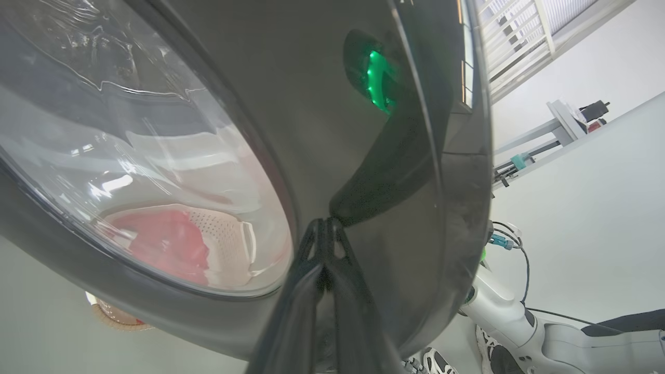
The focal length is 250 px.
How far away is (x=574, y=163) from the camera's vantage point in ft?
3.802

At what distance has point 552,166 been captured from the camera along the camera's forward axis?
1.214 meters

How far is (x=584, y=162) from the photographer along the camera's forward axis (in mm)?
1136

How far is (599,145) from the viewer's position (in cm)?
110.7
